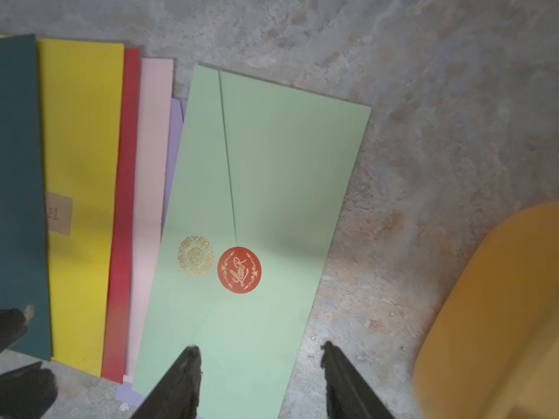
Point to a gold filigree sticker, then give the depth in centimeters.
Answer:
[195,256], 16.2 centimeters

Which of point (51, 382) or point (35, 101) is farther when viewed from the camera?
point (35, 101)

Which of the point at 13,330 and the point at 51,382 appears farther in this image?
the point at 13,330

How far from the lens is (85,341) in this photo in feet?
0.56

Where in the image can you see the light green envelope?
(260, 174)

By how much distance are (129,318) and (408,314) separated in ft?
0.66

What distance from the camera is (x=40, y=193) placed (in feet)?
0.55

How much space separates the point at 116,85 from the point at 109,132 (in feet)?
0.10

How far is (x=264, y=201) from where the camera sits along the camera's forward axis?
0.16m

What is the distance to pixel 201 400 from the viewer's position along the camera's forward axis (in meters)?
0.17

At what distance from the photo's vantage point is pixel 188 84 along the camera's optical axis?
15.6 cm

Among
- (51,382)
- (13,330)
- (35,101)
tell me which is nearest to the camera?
(51,382)

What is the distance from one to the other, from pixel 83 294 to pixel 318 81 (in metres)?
0.23

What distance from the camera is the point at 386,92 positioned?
0.15 metres

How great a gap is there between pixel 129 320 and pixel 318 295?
14.5 cm

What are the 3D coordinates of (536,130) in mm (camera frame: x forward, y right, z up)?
(145, 141, 41)

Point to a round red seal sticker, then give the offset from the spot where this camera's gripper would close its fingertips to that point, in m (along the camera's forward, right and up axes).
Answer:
(239, 270), offset (0.069, -0.021, 0.015)

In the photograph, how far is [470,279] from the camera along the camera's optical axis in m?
0.14

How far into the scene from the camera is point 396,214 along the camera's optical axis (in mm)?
153

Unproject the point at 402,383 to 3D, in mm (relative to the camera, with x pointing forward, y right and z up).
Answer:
(159, 81, -108)
